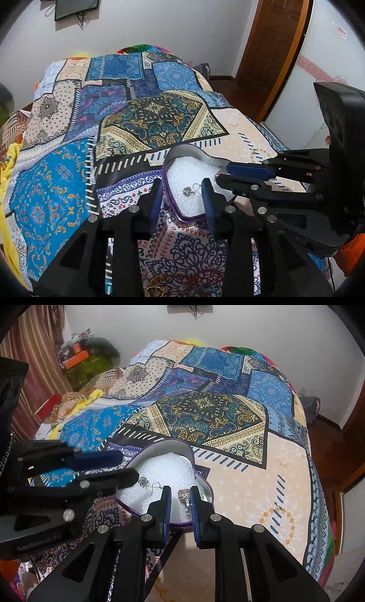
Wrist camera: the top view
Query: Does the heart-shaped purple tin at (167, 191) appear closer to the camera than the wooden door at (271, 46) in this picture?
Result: Yes.
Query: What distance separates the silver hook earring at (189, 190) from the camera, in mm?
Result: Around 154 mm.
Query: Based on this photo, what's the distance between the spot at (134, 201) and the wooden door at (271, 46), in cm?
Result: Around 207.0 cm.
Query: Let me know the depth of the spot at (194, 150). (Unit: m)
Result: Around 0.189 m.
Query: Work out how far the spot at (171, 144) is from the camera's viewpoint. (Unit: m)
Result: Around 0.225 m.
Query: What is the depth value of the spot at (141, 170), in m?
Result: Around 0.184 m.
